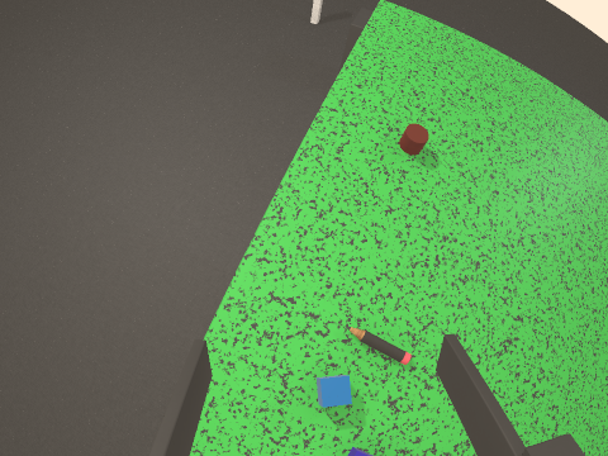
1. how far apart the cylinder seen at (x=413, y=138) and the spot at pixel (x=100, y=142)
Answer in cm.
Best guess: 157.2 cm.
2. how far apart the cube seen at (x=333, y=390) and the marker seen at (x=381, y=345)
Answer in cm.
Best guess: 8.7 cm.
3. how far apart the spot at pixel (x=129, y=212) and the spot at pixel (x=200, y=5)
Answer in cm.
Best guess: 156.7 cm.
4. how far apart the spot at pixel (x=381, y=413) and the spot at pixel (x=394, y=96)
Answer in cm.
Best guess: 52.6 cm.
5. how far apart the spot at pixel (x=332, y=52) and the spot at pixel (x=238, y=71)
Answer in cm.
Best guess: 56.9 cm.
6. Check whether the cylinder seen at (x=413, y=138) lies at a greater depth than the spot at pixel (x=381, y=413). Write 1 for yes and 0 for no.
1
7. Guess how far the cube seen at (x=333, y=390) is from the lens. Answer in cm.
Maybe 37.7 cm.
